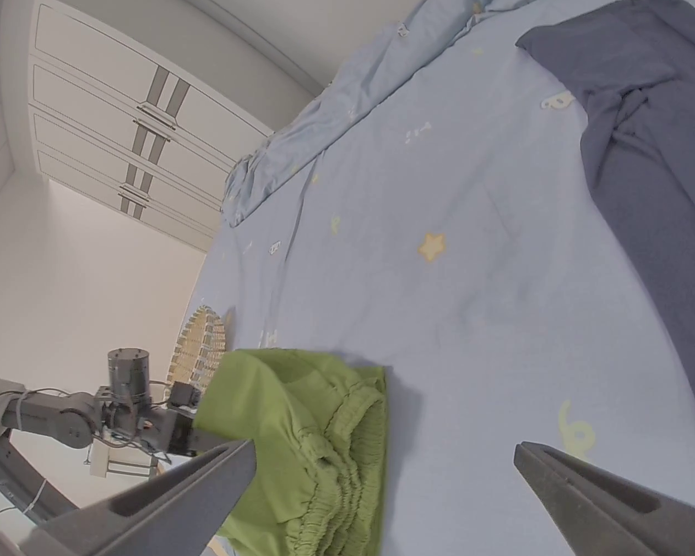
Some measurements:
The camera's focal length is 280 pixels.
**Question:** If you measured from the camera, would the spot at column 240, row 92 or the spot at column 407, row 423 be closer?
**Answer:** The spot at column 407, row 423.

**Question:** Check whether the distance from the camera to the spot at column 368, row 415 exceeds 10 cm. Yes or no?
**Answer:** Yes.

**Question:** In three-dimensional space, how far apart are the spot at column 407, row 423 and the spot at column 533, row 350, in cm?
**Answer:** 13 cm.

**Question:** What distance is the spot at column 533, row 350 from the camera at, in cm?
**Answer:** 18 cm.

**Question:** Camera distance of the spot at column 311, row 114, in cm?
**Answer:** 77 cm.

**Question:** Taking depth into account, what's the distance between the spot at column 240, row 92 and the spot at column 311, row 114, in cm?
**Answer:** 77 cm.

**Question:** how far the spot at column 386, row 533 from the spot at column 294, row 445
Answer in cm.
**Answer:** 12 cm.

